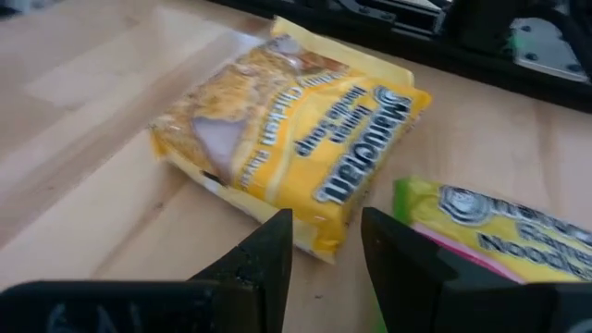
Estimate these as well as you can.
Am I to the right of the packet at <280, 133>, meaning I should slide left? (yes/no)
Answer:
Yes
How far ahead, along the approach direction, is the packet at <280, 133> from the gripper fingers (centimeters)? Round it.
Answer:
4 centimeters
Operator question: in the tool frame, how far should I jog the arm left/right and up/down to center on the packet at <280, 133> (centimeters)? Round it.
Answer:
Left: 2 centimeters and up: 2 centimeters
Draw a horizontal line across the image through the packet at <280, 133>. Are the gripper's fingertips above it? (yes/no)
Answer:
No
